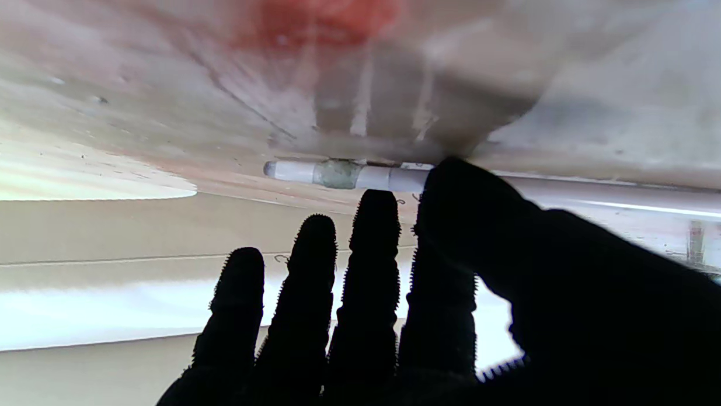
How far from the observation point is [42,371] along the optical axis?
0.282 m

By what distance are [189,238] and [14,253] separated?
14.0cm

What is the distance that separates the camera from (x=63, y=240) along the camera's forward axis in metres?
0.290

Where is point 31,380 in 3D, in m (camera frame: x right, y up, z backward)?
(-0.301, -0.162, -0.278)

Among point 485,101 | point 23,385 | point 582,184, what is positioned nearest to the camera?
point 485,101

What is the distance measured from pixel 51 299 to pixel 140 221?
0.319 ft

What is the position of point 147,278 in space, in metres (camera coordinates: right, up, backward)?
(-0.212, -0.075, -0.311)

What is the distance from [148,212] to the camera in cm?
32.7

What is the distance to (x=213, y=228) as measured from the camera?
350mm

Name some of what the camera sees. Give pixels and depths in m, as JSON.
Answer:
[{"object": "brush", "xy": [342, 173], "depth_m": 0.117}]

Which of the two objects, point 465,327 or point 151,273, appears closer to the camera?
point 465,327

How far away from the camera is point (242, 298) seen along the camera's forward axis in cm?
12.6

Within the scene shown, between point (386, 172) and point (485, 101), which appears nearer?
point (485, 101)

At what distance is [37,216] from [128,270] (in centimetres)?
9.3

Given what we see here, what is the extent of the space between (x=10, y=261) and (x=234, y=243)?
0.188 meters

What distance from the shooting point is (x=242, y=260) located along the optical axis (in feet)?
0.443

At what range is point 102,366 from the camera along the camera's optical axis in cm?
30.1

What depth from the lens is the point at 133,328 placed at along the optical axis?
31.1 cm
